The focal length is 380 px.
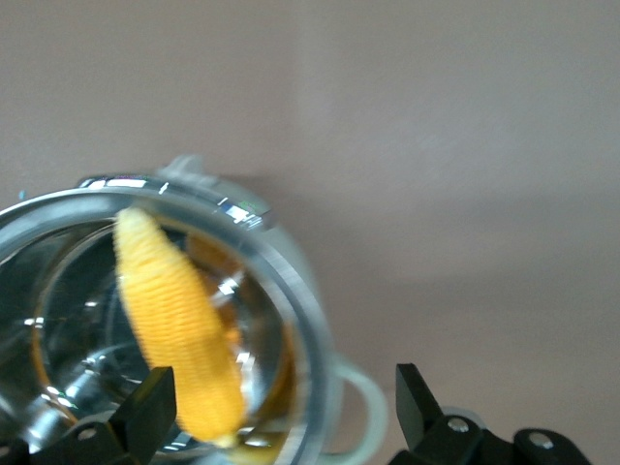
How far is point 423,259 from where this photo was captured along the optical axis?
0.346m

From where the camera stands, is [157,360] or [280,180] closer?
[157,360]

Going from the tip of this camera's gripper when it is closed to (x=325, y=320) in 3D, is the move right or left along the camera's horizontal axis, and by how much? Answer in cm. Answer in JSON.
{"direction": "right", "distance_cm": 2.3}

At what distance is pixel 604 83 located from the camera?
0.339m

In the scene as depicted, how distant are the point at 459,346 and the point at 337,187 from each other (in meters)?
0.194

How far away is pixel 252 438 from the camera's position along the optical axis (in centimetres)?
24.2

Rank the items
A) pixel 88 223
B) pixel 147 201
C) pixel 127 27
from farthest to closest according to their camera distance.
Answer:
pixel 127 27 > pixel 88 223 > pixel 147 201

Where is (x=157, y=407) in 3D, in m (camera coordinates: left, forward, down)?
(0.055, 0.132, 0.061)

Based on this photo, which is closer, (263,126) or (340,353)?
(263,126)

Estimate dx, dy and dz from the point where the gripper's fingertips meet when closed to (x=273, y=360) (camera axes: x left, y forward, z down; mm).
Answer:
(16, 97, 29)

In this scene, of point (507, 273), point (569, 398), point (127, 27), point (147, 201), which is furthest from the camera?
point (569, 398)

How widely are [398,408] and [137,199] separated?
0.541 ft

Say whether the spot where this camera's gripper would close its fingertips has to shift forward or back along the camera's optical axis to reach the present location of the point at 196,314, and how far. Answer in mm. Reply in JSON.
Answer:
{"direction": "forward", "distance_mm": 42}

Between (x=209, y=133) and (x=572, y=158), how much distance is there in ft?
1.082

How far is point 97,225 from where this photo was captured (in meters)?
0.248

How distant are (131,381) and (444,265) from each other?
28.9cm

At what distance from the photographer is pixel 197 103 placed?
31.2cm

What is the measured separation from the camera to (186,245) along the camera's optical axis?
0.227 metres

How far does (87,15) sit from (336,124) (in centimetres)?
21.8

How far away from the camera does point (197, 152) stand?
1.040ft

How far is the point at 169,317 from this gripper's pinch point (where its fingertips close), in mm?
78

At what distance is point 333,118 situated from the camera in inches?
12.71

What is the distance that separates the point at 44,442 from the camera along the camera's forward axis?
0.265m

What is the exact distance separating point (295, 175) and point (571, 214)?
0.263m

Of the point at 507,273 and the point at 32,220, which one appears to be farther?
the point at 507,273

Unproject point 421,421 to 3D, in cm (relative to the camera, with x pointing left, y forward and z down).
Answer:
(-3.4, 11.5, 5.8)

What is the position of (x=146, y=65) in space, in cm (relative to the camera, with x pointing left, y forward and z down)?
(13.6, 30.6, -13.9)
